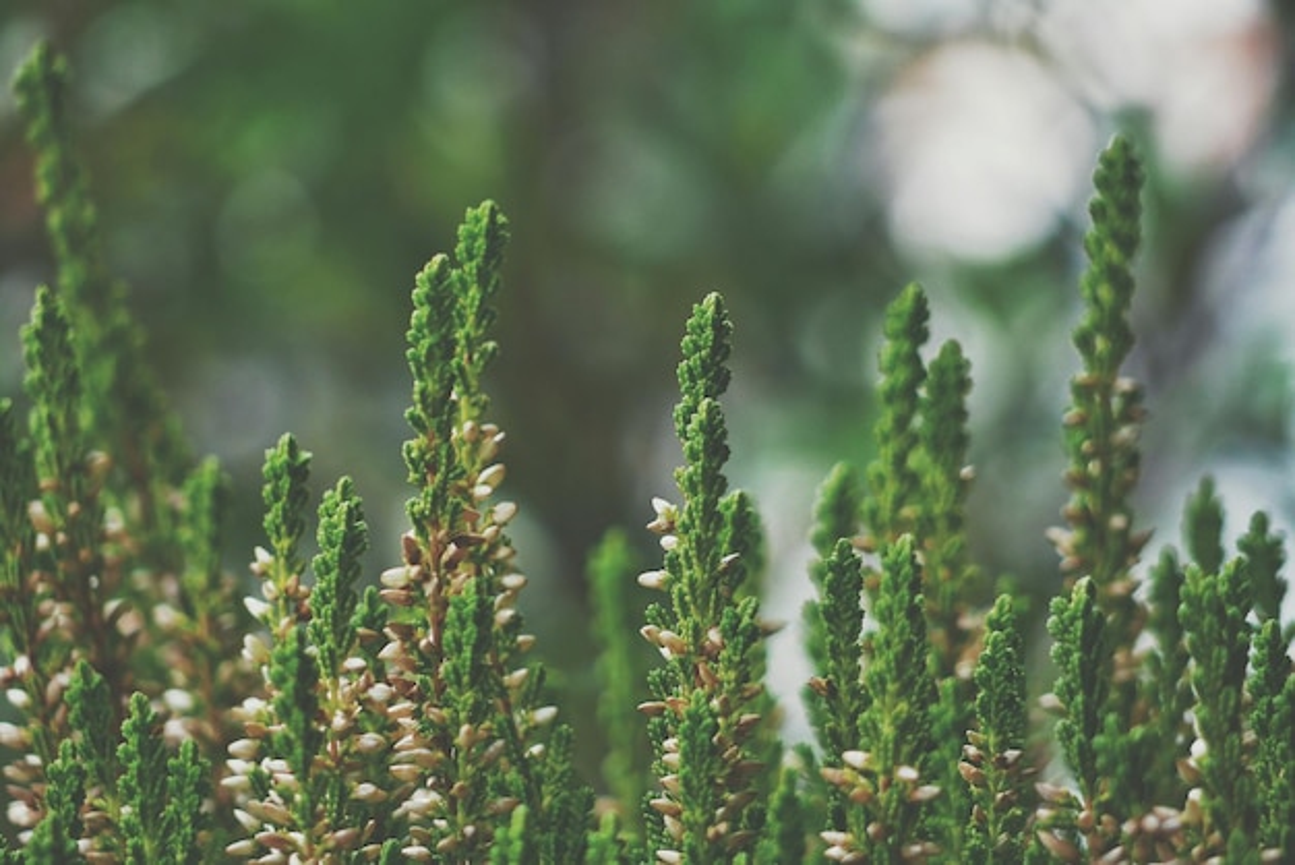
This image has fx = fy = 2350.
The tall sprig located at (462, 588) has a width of 1.9 centimetres.
